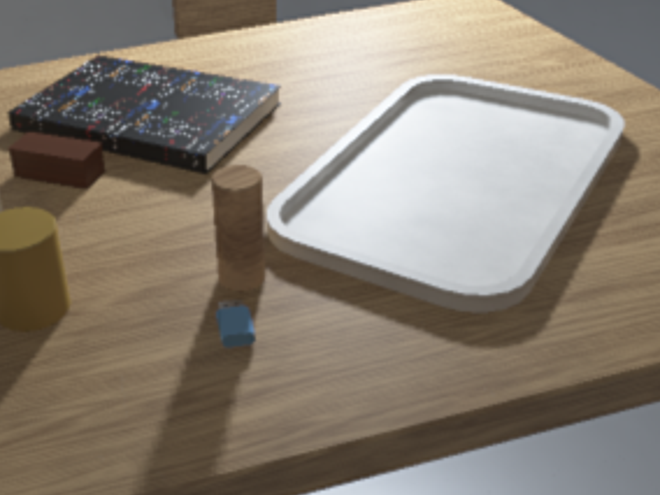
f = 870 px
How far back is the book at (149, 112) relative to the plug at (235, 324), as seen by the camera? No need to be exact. 20 centimetres
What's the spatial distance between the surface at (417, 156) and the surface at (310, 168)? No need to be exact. 9 centimetres
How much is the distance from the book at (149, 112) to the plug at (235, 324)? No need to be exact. 27 centimetres
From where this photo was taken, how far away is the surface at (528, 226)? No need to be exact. 59 centimetres
